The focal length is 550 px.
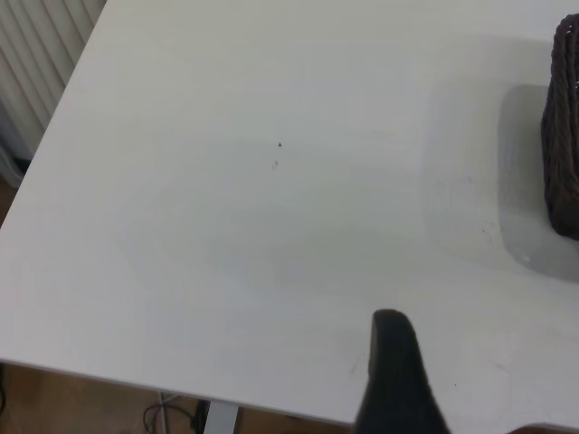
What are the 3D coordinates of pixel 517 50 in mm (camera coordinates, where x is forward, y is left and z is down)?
(570, -226, -177)

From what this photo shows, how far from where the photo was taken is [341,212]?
0.475 meters

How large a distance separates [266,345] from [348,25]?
348 millimetres

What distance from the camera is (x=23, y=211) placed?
0.473m

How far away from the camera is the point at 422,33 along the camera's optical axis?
57.8 centimetres

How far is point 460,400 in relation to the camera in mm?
405

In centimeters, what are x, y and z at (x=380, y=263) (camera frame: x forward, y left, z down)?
(45.3, -7.0, 3.3)

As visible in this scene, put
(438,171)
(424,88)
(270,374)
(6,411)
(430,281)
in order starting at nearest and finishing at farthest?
1. (270,374)
2. (430,281)
3. (438,171)
4. (424,88)
5. (6,411)

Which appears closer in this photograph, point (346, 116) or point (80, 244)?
point (80, 244)

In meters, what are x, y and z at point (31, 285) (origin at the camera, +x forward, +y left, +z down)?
(0.442, 0.209, 0.049)

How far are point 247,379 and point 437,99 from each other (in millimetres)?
318

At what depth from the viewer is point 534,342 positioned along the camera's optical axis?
426mm

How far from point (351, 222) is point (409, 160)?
0.086m

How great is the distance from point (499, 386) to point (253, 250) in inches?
8.40

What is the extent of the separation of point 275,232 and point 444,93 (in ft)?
0.733

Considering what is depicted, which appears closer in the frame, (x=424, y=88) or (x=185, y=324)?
(x=185, y=324)

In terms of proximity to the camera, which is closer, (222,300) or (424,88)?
(222,300)

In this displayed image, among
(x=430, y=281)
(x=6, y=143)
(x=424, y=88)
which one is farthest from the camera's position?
(x=6, y=143)

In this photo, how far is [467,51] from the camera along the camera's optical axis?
22.35 inches

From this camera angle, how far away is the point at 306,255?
456 millimetres

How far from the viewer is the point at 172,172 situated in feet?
1.613

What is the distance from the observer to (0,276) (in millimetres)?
446

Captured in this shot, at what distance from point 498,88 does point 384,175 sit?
6.24 inches
